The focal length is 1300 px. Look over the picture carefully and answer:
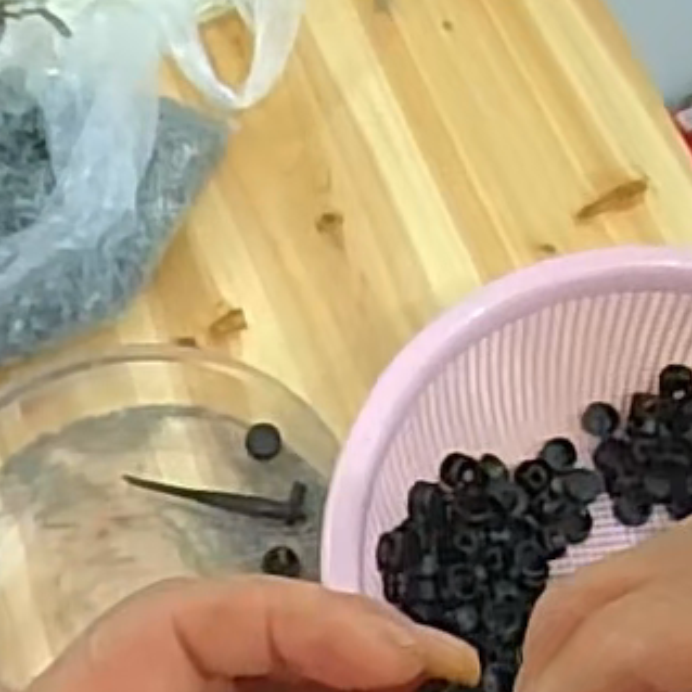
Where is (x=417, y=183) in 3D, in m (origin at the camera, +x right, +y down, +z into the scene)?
(0.039, -0.088, 0.706)

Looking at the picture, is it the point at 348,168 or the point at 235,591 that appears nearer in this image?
the point at 235,591

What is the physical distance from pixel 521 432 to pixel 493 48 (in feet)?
0.836

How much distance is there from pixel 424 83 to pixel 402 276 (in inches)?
5.09

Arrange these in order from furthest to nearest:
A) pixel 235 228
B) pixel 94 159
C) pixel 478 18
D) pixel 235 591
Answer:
pixel 478 18 → pixel 235 228 → pixel 94 159 → pixel 235 591

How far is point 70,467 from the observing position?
0.625 metres

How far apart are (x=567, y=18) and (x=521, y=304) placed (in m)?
0.278

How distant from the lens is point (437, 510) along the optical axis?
1.911 feet

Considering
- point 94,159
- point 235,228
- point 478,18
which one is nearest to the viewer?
point 94,159

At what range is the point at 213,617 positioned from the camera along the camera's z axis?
22.7 cm

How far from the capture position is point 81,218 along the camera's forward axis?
2.067 ft

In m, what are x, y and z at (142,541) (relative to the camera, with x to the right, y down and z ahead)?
(-0.094, 0.090, 0.607)

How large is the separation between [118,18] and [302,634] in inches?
20.24

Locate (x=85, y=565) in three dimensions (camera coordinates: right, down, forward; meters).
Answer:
(-0.119, 0.100, 0.604)

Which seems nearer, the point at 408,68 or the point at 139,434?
the point at 139,434

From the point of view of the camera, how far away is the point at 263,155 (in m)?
0.715

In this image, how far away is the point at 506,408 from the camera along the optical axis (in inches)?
24.43

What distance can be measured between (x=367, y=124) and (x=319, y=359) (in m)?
0.151

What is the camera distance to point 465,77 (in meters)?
0.743

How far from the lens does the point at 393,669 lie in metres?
0.226

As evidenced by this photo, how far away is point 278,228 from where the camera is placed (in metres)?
0.694

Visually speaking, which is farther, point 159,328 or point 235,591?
point 159,328

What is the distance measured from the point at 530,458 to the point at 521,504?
0.023m
